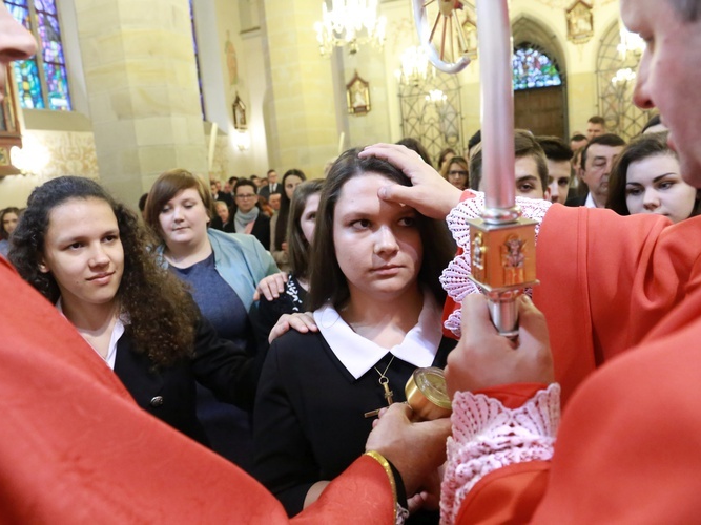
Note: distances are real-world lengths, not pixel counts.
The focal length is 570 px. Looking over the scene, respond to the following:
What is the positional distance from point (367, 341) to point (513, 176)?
1048 mm

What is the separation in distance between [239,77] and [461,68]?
1792 cm

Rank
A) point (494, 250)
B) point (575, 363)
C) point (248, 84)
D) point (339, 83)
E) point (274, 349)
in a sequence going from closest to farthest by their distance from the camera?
point (494, 250) → point (575, 363) → point (274, 349) → point (339, 83) → point (248, 84)

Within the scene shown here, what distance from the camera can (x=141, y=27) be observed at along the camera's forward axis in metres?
6.27

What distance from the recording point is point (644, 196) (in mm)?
2679

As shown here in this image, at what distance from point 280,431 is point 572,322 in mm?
885

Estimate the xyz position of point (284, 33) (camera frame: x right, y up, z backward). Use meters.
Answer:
(-1.17, 4.06, -10.09)

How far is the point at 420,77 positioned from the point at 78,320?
488 inches

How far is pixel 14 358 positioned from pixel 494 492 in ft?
2.20

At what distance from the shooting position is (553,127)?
17419 millimetres

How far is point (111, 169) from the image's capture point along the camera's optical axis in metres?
6.65

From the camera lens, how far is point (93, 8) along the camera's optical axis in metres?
6.30

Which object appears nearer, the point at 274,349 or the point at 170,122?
the point at 274,349

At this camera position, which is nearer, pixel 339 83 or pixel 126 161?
pixel 126 161

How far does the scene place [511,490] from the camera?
79 centimetres

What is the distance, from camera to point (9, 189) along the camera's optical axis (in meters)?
9.92

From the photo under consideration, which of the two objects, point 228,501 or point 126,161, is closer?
point 228,501

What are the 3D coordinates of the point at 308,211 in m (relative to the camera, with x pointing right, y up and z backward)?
(-0.23, 0.28, -3.17)

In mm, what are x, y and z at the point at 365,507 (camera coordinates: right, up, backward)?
(29, -489, -1142)

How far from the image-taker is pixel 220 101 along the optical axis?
16.6 m

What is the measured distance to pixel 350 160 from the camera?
6.01 feet

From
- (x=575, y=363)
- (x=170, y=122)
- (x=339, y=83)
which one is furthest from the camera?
(x=339, y=83)

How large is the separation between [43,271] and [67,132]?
10.5 metres
